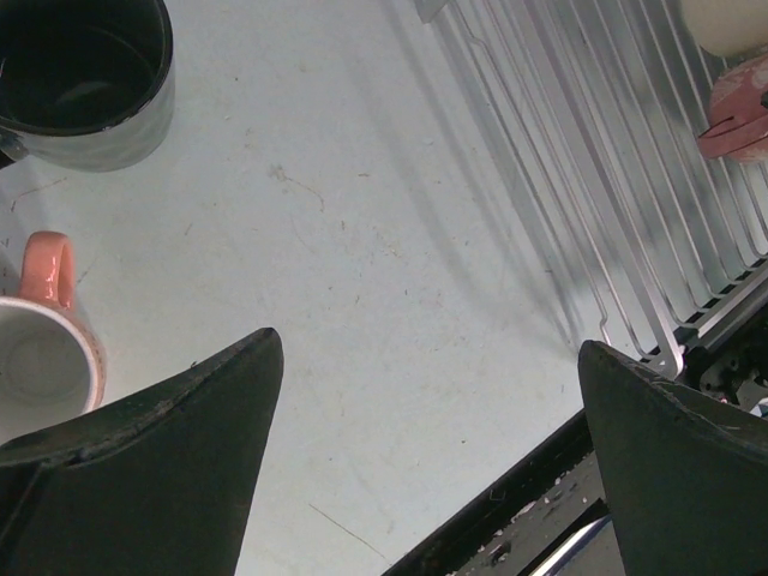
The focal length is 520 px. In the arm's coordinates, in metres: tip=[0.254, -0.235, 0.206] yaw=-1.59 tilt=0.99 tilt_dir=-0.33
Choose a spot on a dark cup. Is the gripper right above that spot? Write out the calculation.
Dark cup: pixel (54, 72)
Spot straight below the gripper: (301, 331)
Error right in the image: about -0.132 m
Error up in the image: about 0.139 m
Image right, in the arm's axes = (cos(yaw), sin(yaw)) = (cos(-1.59), sin(-1.59)) = (-0.019, -1.000)
Image up, in the arm's axes = (-sin(yaw), cos(yaw)) = (1.000, -0.019)
Move = error right * image right + error up * image up = -0.132 * (-0.019, -1.000) + 0.139 * (1.000, -0.019) = (0.142, 0.129) m
Goal = tip + move = (0.254, -0.235) + (0.142, 0.129) = (0.396, -0.106) m
Distance to move = sqrt(0.142^2 + 0.129^2) = 0.192 m
Lined up (within 0.02 m)? 0.192 >= 0.02, so no
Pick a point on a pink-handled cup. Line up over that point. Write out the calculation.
Pink-handled cup: pixel (6, 360)
Spot straight below the gripper: (301, 331)
Error right in the image: about -0.148 m
Error up in the image: about -0.012 m
Image right, in the arm's axes = (cos(yaw), sin(yaw)) = (cos(-1.59), sin(-1.59)) = (-0.019, -1.000)
Image up, in the arm's axes = (-sin(yaw), cos(yaw)) = (1.000, -0.019)
Move = error right * image right + error up * image up = -0.148 * (-0.019, -1.000) + (-0.012) * (1.000, -0.019) = (-0.009, 0.148) m
Goal = tip + move = (0.254, -0.235) + (-0.009, 0.148) = (0.245, -0.087) m
Distance to move = sqrt((-0.009)^2 + 0.148^2) = 0.148 m
Lined up before the move (within 0.02 m)? 0.148 >= 0.02, so no
